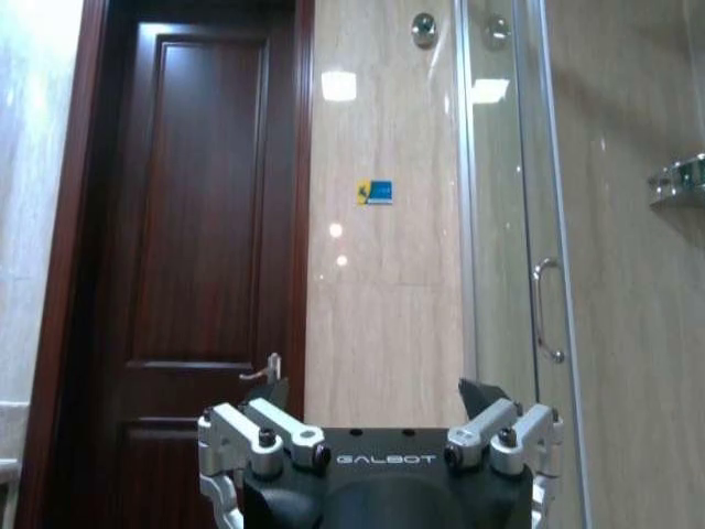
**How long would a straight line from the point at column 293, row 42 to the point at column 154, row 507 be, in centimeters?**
130.5 centimeters

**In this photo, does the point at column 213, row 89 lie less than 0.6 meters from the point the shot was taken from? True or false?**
false

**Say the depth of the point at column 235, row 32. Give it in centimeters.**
138.2 centimeters

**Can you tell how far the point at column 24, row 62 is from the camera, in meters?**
1.227 meters

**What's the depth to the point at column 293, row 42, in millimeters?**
1376 millimeters

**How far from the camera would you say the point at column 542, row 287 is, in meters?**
0.747 meters

